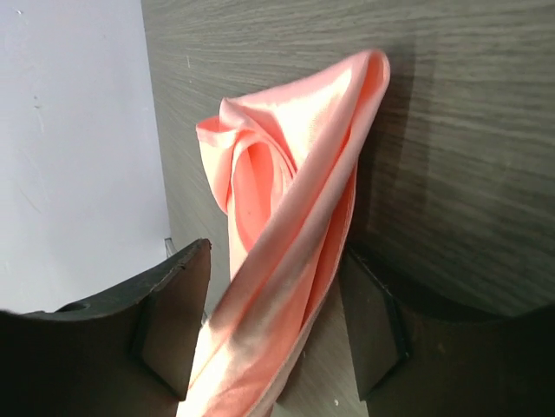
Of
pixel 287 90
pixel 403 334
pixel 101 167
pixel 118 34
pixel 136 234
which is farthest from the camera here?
pixel 136 234

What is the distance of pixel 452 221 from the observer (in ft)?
0.334

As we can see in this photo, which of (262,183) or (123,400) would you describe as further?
(262,183)

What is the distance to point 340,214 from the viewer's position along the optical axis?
0.123 metres

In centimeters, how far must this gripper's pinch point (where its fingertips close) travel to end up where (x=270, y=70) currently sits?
9.9

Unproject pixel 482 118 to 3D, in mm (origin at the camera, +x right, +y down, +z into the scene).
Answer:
(53, -23, 88)

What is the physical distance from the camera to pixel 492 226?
0.299ft

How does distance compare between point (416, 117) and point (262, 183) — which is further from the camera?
point (262, 183)

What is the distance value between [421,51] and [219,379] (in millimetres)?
144

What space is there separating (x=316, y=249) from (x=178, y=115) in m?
0.337

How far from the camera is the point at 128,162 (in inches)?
24.59

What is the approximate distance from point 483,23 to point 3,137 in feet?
2.148

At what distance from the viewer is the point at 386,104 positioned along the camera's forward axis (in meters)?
0.116

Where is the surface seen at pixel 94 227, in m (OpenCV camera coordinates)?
(-0.355, 0.037, 0.649)

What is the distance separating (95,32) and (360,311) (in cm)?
60.1

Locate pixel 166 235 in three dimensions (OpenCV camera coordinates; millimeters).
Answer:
(-241, 59, 727)

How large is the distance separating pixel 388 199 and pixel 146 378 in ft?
0.310

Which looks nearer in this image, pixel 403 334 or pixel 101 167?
pixel 403 334

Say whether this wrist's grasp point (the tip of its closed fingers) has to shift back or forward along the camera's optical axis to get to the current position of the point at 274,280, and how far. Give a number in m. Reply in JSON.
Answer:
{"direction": "back", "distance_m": 0.026}

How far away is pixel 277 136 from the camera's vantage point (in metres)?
0.152

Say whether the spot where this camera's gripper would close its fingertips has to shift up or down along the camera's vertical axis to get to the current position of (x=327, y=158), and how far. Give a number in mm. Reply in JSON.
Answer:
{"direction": "up", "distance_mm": 34}

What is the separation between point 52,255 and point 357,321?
695 millimetres

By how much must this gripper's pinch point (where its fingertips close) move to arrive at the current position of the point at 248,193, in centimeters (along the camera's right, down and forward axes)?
(-1.3, -2.6, 3.1)

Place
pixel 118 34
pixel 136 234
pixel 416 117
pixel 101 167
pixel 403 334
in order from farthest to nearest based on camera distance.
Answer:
1. pixel 136 234
2. pixel 101 167
3. pixel 118 34
4. pixel 416 117
5. pixel 403 334

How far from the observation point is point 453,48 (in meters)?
0.091

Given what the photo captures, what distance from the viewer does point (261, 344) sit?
0.135 m

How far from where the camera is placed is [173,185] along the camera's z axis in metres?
0.518
